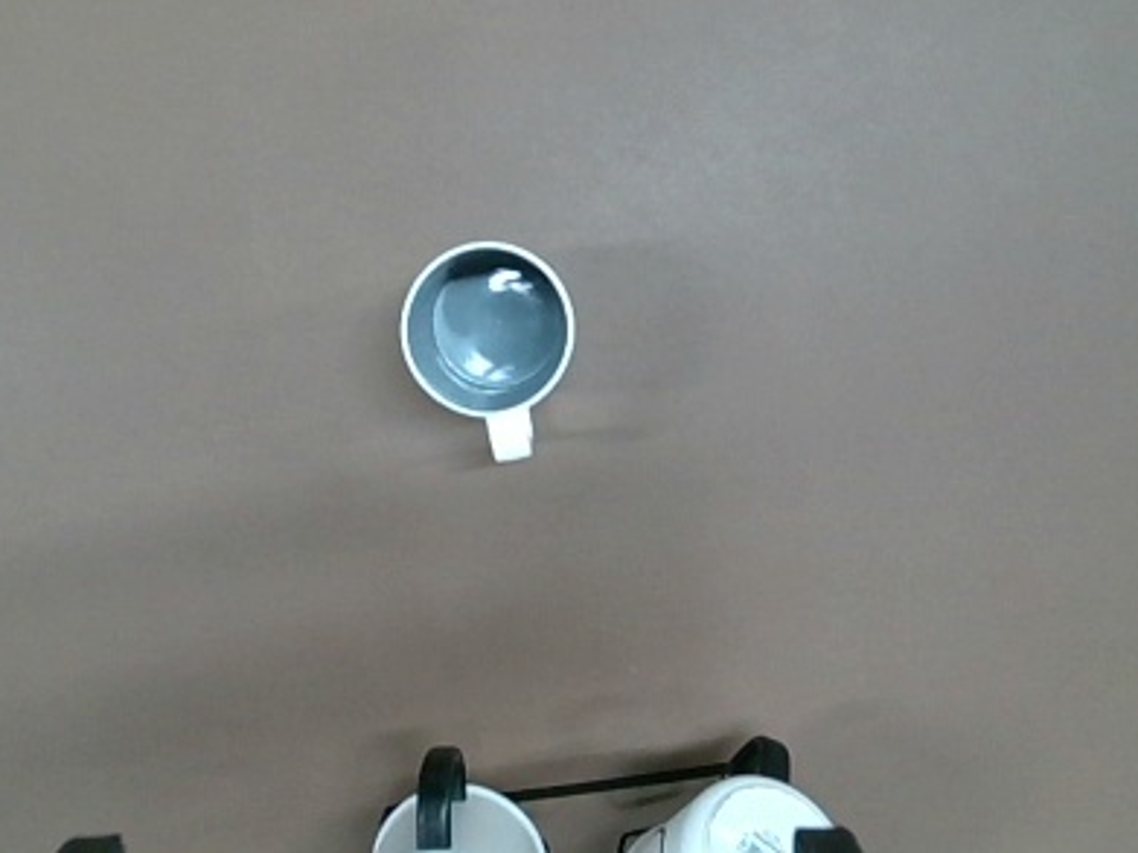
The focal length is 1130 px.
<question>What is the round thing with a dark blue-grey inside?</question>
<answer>A mug</answer>
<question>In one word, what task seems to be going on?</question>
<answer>Racking</answer>
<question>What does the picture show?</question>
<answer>A mug with a white rim and handle stands on a plain brownish-grey surface, with more white cups on a black rack at the bottom edge.</answer>
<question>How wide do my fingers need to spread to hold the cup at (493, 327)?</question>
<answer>Best guess: 8.7 cm.</answer>
